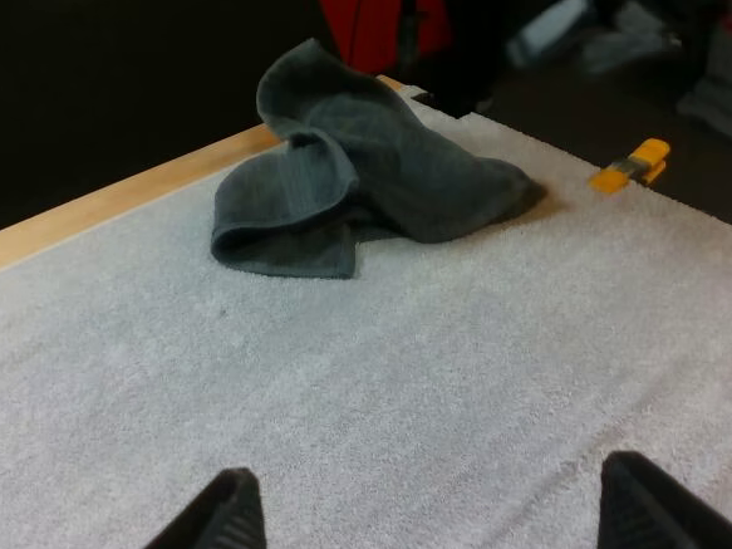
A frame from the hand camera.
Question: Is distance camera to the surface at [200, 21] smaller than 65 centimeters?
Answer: No

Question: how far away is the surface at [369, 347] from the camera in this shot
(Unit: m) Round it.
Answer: Somewhere near 0.52 meters.

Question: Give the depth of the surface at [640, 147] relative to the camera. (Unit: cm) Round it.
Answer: Somewhere near 74 centimeters.

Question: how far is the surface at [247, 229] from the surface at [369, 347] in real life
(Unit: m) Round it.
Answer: roughly 0.14 meters

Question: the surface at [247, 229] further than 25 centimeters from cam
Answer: Yes

